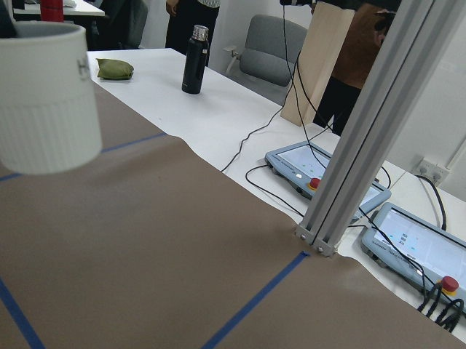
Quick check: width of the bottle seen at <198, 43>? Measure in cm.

6.8 centimeters

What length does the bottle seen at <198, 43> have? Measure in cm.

23.0 centimeters

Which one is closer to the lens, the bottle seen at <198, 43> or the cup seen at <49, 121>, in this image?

The cup

